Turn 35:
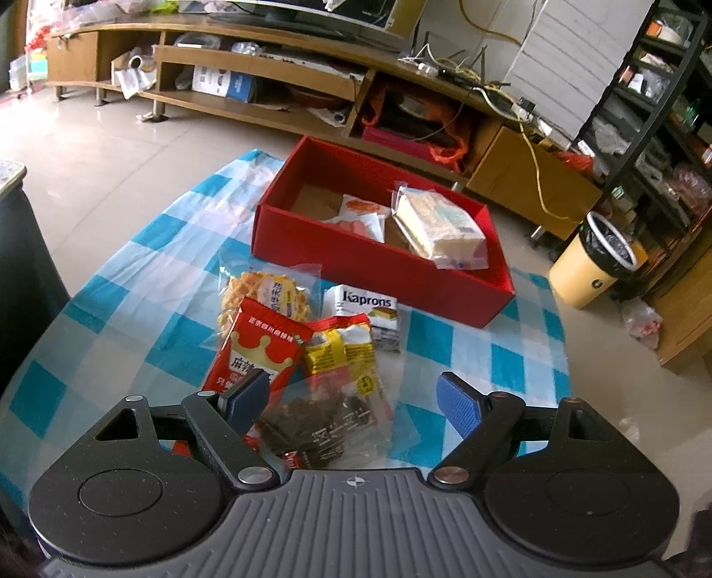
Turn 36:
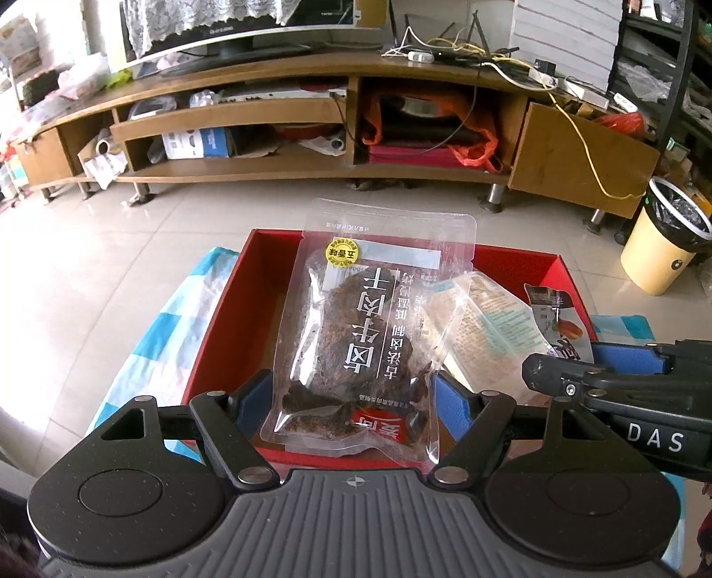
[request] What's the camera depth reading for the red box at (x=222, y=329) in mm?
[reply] 214 mm.
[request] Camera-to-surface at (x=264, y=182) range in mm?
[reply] 951 mm.
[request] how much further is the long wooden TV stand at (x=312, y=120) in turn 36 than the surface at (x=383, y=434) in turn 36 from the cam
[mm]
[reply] 513 mm.
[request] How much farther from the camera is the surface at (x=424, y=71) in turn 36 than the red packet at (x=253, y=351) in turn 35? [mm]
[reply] 344 mm.
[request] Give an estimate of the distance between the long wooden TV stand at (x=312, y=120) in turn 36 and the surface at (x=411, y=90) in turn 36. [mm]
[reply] 254 mm.
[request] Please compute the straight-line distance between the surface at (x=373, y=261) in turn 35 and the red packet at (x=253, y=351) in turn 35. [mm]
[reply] 147 mm.
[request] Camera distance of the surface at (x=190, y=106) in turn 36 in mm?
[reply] 669 mm.
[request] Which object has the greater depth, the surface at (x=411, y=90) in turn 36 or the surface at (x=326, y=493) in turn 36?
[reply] The surface at (x=411, y=90) in turn 36.
